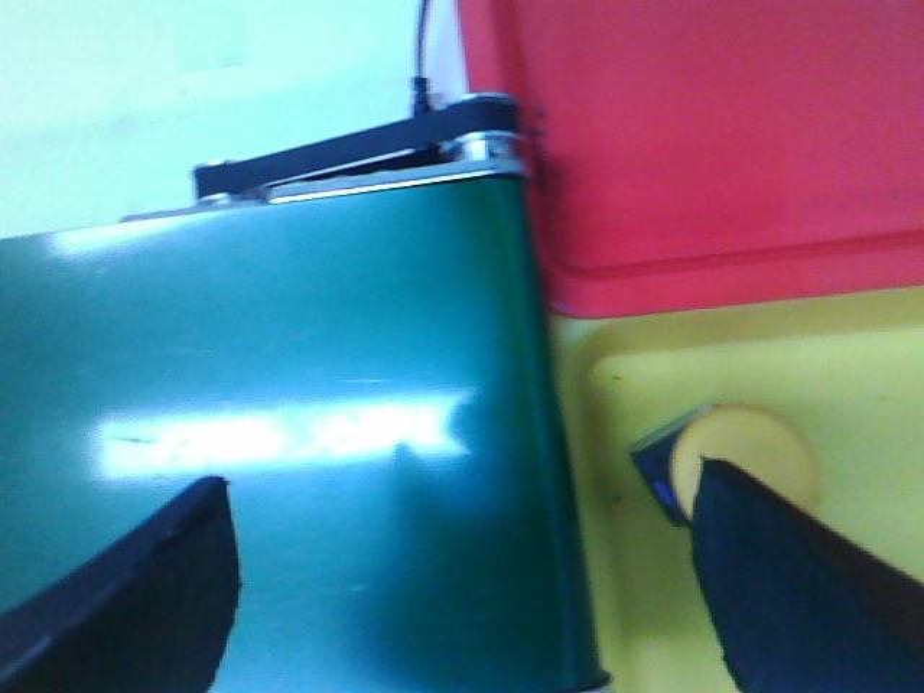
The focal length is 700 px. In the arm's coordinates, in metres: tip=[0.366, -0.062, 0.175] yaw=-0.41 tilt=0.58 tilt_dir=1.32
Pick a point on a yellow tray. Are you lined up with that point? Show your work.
Yellow tray: at (722, 355)
Spot straight below the gripper: (501, 505)
Offset right in the image ≈ 0.082 m
Offset up in the image ≈ 0.051 m
Image right, in the arm's axes = (cos(yaw), sin(yaw)) = (cos(-0.41), sin(-0.41)) = (0.917, -0.399)
Image up, in the arm's axes = (-sin(yaw), cos(yaw)) = (0.399, 0.917)
Move = offset right × image right + offset up × image up = 0.082 × (0.917, -0.399) + 0.051 × (0.399, 0.917) = (0.096, 0.014) m
New position = tip + move = (0.366, -0.062) + (0.096, 0.014) = (0.462, -0.048) m
Distance to move = √(0.096² + 0.014²) = 0.097 m
Lined up (within 0.02 m)? 0.097 ≥ 0.02, so no
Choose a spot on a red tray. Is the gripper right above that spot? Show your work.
Red tray: at (693, 129)
Spot straight below the gripper: (501, 505)
Offset right in the image ≈ 0.077 m
Offset up in the image ≈ 0.141 m
Image right, in the arm's axes = (cos(yaw), sin(yaw)) = (cos(-0.41), sin(-0.41)) = (0.917, -0.399)
Image up, in the arm's axes = (-sin(yaw), cos(yaw)) = (0.399, 0.917)
Move = offset right × image right + offset up × image up = 0.077 × (0.917, -0.399) + 0.141 × (0.399, 0.917) = (0.127, 0.099) m
New position = tip + move = (0.366, -0.062) + (0.127, 0.099) = (0.493, 0.037) m
Distance to move = √(0.127² + 0.099²) = 0.161 m
Lined up (within 0.02 m)? 0.161 ≥ 0.02, so no
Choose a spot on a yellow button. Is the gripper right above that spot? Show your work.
Yellow button: at (738, 448)
Spot straight below the gripper: (501, 505)
Offset right in the image ≈ 0.065 m
Offset up in the image ≈ 0.013 m
Image right, in the arm's axes = (cos(yaw), sin(yaw)) = (cos(-0.41), sin(-0.41)) = (0.917, -0.399)
Image up, in the arm's axes = (-sin(yaw), cos(yaw)) = (0.399, 0.917)
Move = offset right × image right + offset up × image up = 0.065 × (0.917, -0.399) + 0.013 × (0.399, 0.917) = (0.065, -0.014) m
New position = tip + move = (0.366, -0.062) + (0.065, -0.014) = (0.431, -0.076) m
Distance to move = √(0.065² + (-0.014)²) = 0.066 m
Lined up (within 0.02 m)? 0.066 ≥ 0.02, so no
